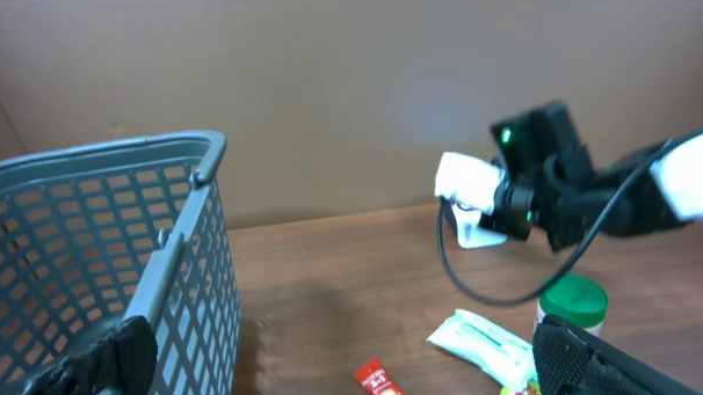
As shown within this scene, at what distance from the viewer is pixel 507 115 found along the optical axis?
0.729m

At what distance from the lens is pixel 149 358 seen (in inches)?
3.58

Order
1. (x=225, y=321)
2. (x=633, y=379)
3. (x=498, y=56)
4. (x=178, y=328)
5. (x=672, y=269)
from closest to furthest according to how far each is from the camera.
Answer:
1. (x=633, y=379)
2. (x=178, y=328)
3. (x=225, y=321)
4. (x=672, y=269)
5. (x=498, y=56)

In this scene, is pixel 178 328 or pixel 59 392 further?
pixel 178 328

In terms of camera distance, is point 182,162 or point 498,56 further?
point 498,56

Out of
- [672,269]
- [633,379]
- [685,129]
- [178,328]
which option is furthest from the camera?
[685,129]

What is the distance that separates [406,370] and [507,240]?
0.322 metres

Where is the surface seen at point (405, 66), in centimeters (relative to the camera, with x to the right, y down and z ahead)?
(9.6, -23.2, 67.0)

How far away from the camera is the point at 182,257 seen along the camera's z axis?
22.9 centimetres

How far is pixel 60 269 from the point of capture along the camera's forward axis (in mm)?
485

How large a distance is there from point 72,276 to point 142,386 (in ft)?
1.721

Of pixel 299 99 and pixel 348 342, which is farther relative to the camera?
pixel 299 99

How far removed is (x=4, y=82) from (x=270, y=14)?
0.470 m

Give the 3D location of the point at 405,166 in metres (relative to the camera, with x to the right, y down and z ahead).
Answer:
(0.109, -0.063, 0.766)

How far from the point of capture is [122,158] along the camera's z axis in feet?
1.517

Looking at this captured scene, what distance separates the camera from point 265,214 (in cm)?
79.5

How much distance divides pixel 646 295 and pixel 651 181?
0.330m

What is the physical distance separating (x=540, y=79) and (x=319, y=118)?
41.6 cm

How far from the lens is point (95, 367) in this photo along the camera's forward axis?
72 millimetres

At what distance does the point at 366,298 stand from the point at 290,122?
0.349 m

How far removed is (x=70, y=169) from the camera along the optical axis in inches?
18.12

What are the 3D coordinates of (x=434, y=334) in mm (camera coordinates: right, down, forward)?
(106, 174, 476)

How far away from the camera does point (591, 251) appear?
2.006ft
